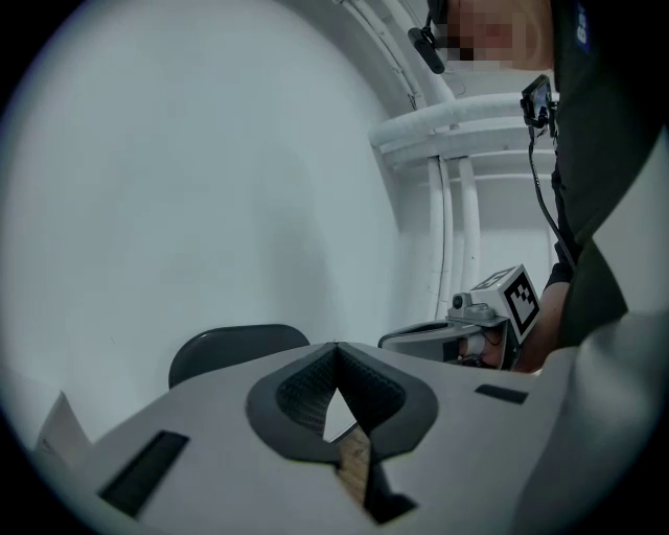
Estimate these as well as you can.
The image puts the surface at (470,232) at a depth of 69.2 centimetres.
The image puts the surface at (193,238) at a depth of 30.2 centimetres.
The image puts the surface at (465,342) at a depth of 11.4 centimetres.
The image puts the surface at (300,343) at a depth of 52.2 centimetres.
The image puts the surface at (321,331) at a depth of 62.3 centimetres.
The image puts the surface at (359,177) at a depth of 76.8 centimetres.
